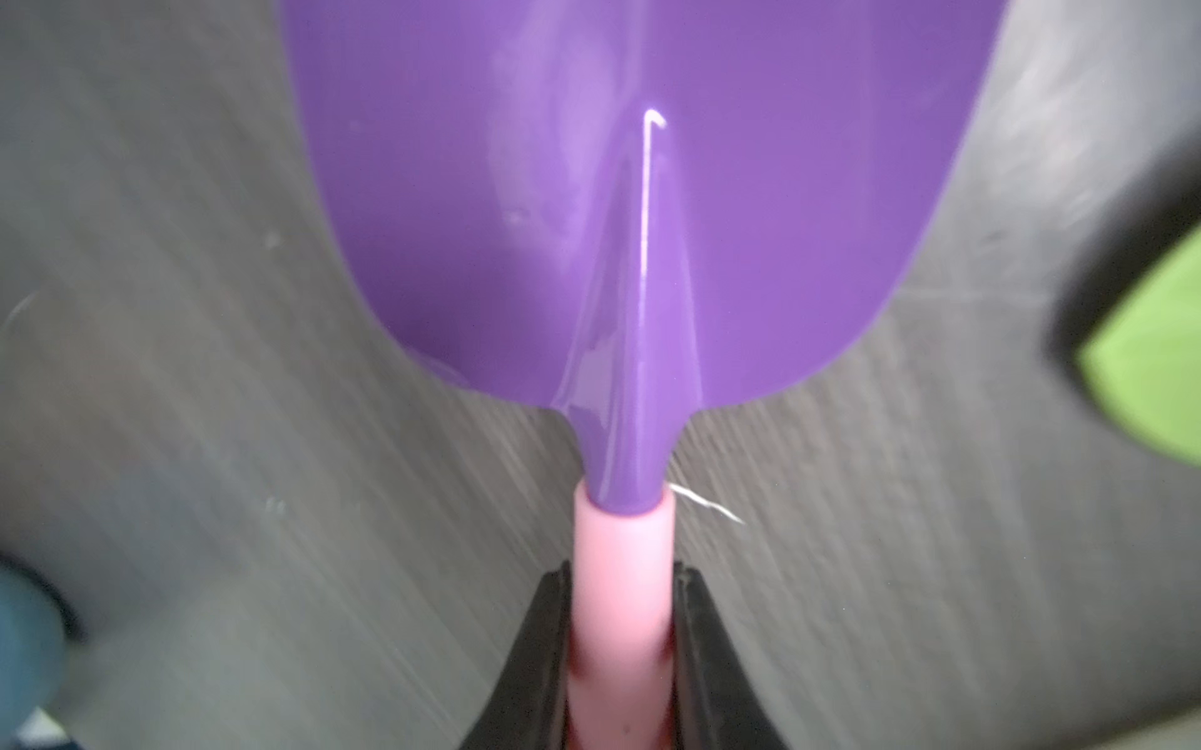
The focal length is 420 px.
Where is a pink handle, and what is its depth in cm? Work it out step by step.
Location: (619, 678)
Endpoints: (571, 615), (671, 619)
Apparent size = √((671 - 571)² + (619 - 615)²) = 100 px
Physical size ≈ 1.7 cm
Distance from the camera = focal length · physical size / apparent size = 420 · 1.7 / 100 = 7.1 cm
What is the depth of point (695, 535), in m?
0.102
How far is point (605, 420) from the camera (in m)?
0.076
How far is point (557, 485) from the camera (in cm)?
10.4
